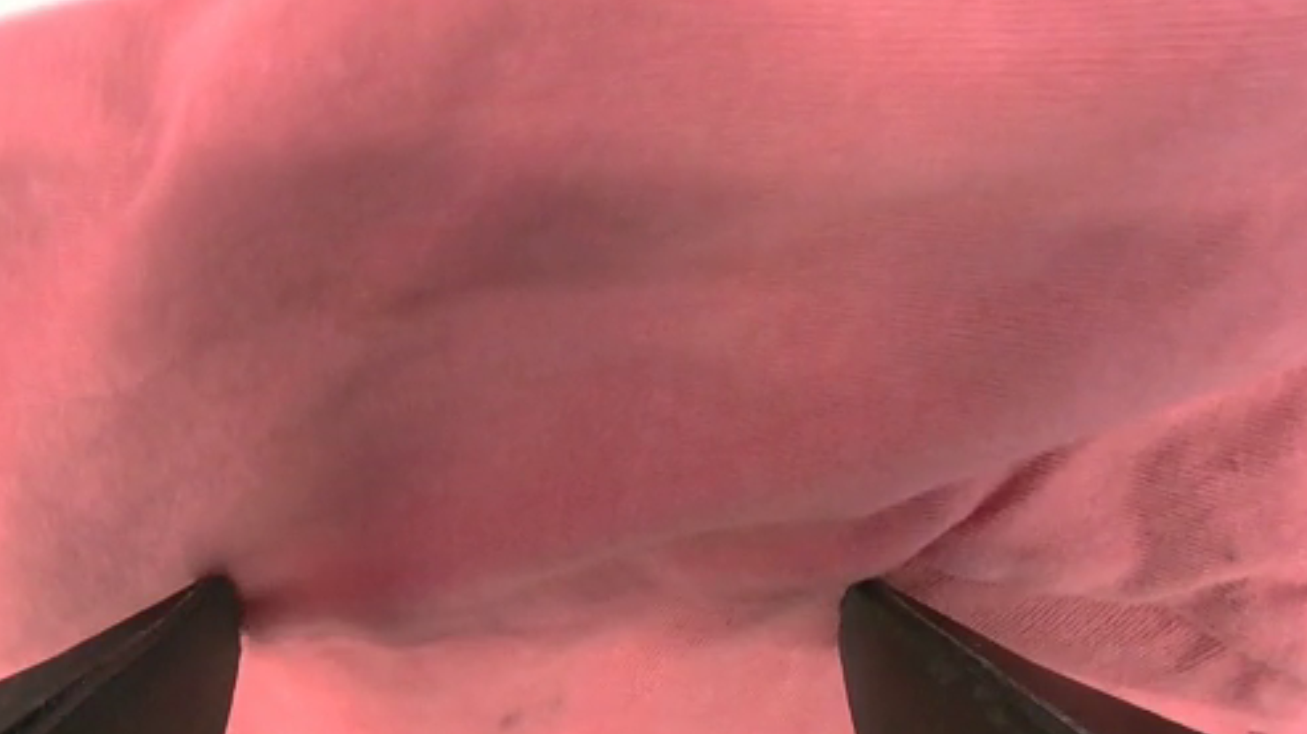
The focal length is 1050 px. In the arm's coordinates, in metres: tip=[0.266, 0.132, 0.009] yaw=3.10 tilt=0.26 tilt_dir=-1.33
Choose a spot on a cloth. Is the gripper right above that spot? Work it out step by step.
Cloth: pixel (552, 282)
Where the gripper would land: (536, 608)
Error right in the image ~ 0.002 m
Error up in the image ~ 0.050 m
Image right, in the arm's axes = (cos(yaw), sin(yaw)) = (cos(3.10), sin(3.10)) = (-0.999, 0.042)
Image up, in the arm's axes = (-sin(yaw), cos(yaw)) = (-0.042, -0.999)
Move = error right * image right + error up * image up = 0.002 * (-0.999, 0.042) + 0.050 * (-0.042, -0.999) = (-0.004, -0.050) m
Goal = tip + move = (0.266, 0.132) + (-0.004, -0.050) = (0.262, 0.082) m
Length of the move = sqrt((-0.004)**2 + (-0.050)**2) = 0.050 m
Lined up (within 0.02 m)? 0.050 >= 0.02, so no
